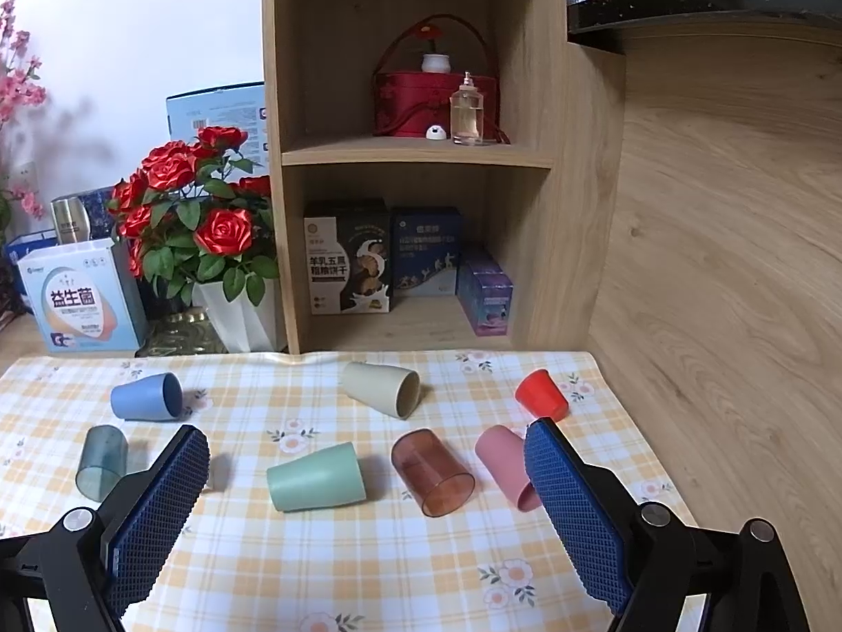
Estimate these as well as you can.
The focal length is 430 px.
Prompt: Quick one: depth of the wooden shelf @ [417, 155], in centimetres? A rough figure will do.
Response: Somewhere near 57 centimetres.

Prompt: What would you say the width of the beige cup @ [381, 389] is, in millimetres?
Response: 67 millimetres

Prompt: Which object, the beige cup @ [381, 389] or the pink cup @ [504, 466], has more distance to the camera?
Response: That's the beige cup.

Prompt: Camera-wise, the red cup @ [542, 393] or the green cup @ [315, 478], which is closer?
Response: Going with the green cup.

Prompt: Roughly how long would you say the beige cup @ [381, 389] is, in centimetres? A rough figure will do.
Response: That's around 12 centimetres.

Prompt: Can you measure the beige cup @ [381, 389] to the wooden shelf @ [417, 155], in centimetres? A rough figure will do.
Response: Somewhere around 33 centimetres.

